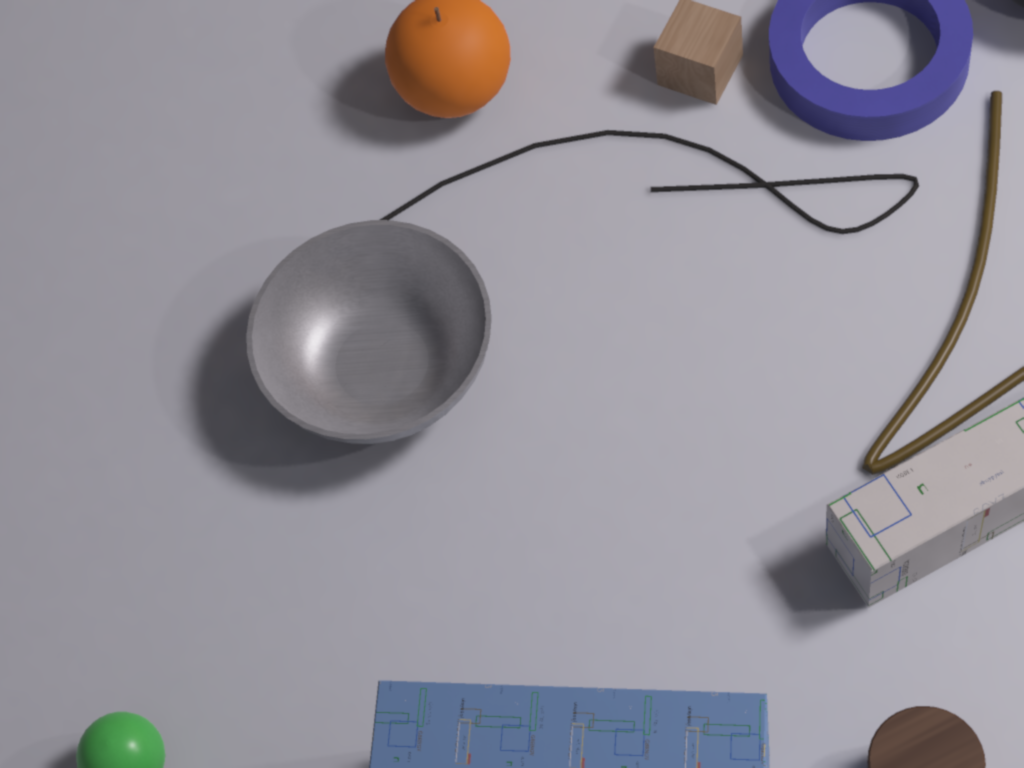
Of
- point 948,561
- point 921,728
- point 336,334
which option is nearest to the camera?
point 921,728

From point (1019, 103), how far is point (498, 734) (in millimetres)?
478

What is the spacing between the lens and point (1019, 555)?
3.473ft

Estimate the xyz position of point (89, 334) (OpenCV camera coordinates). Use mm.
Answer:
(-233, -27, 1180)

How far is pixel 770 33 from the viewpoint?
3.893ft

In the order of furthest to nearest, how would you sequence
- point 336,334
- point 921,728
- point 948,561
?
1. point 336,334
2. point 948,561
3. point 921,728

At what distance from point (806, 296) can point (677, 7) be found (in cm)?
18.2

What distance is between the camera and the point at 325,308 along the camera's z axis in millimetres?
1156

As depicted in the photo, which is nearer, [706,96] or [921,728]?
[921,728]

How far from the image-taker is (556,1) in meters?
1.244

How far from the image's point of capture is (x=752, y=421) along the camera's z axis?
110.8cm

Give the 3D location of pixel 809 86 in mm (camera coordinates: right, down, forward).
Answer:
(162, -162, 1168)

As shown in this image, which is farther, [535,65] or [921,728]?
[535,65]

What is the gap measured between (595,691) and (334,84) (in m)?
0.443

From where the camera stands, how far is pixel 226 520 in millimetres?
1119

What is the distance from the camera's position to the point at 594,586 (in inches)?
42.44

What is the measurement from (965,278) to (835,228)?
7.4 cm

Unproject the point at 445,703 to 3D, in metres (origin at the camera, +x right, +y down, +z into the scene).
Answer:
(-0.030, 0.143, 0.957)

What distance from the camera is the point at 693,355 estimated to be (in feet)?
3.706

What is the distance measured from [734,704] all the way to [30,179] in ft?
1.772

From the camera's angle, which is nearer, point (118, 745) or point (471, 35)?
point (118, 745)

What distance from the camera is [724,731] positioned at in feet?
3.071

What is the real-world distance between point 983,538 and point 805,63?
28.8 centimetres
